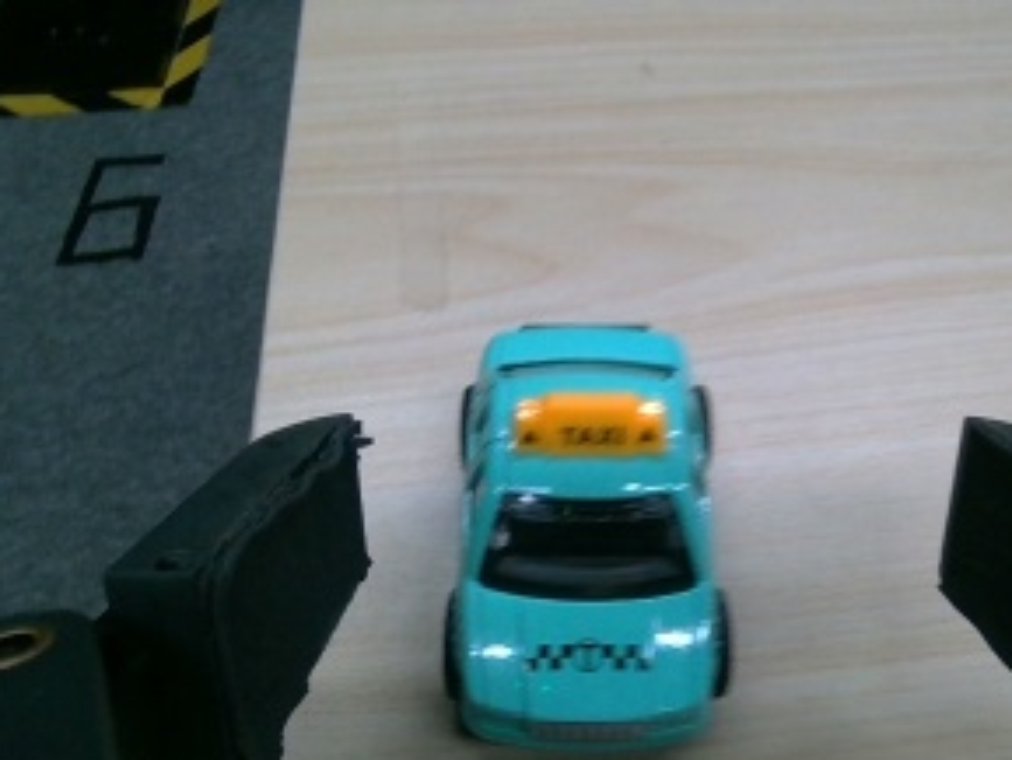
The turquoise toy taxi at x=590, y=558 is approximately 3.3cm in width.
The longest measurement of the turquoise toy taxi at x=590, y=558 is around 6.0cm.
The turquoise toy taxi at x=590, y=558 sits 10.1cm from the camera.
